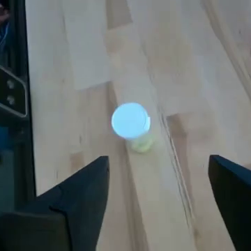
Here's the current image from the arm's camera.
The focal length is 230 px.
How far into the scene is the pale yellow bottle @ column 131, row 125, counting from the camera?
6.3 in
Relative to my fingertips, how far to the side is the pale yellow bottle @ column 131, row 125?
0.7 in left
